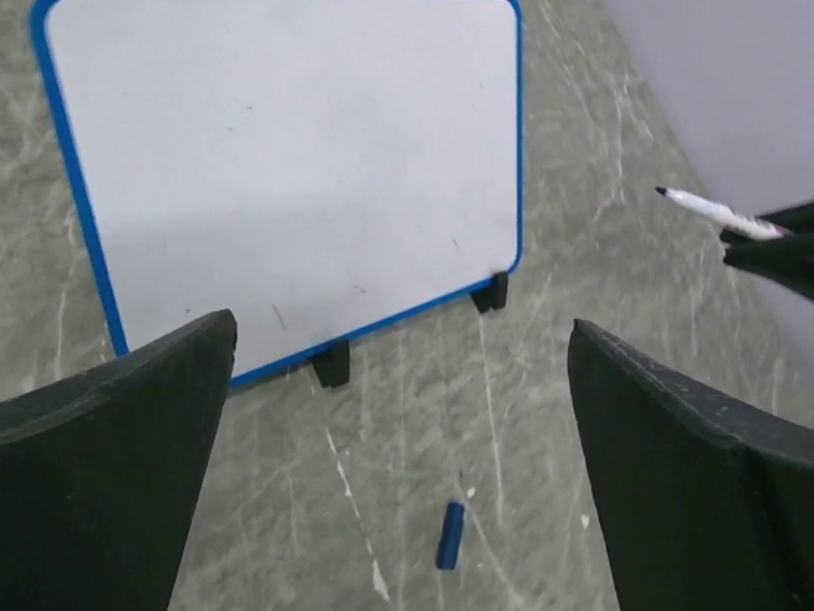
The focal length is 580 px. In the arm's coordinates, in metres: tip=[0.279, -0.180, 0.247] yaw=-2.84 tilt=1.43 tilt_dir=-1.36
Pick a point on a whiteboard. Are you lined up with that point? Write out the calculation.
Whiteboard: pixel (294, 157)
Spot straight below the gripper: (203, 467)
Error right in the image ~ -0.001 m
Error up in the image ~ 0.150 m
Image right, in the arm's axes = (cos(yaw), sin(yaw)) = (cos(-2.84), sin(-2.84)) = (-0.955, -0.297)
Image up, in the arm's axes = (-sin(yaw), cos(yaw)) = (0.297, -0.955)
Move = error right * image right + error up * image up = -0.001 * (-0.955, -0.297) + 0.150 * (0.297, -0.955) = (0.046, -0.143) m
Target = tip + move = (0.279, -0.180) + (0.046, -0.143) = (0.325, -0.323) m
Length of the move = sqrt(0.046**2 + (-0.143)**2) = 0.150 m
Lined up (within 0.02 m)? 0.150 >= 0.02, so no
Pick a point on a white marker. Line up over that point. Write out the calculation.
White marker: pixel (752, 228)
Spot straight below the gripper: (203, 467)
Error right in the image ~ 0.205 m
Error up in the image ~ 0.105 m
Image right, in the arm's axes = (cos(yaw), sin(yaw)) = (cos(-2.84), sin(-2.84)) = (-0.955, -0.297)
Image up, in the arm's axes = (-sin(yaw), cos(yaw)) = (0.297, -0.955)
Move = error right * image right + error up * image up = 0.205 * (-0.955, -0.297) + 0.105 * (0.297, -0.955) = (-0.165, -0.161) m
Target = tip + move = (0.279, -0.180) + (-0.165, -0.161) = (0.114, -0.341) m
Length of the move = sqrt((-0.165)**2 + (-0.161)**2) = 0.231 m
Lined up before the move (within 0.02 m)? 0.231 >= 0.02, so no
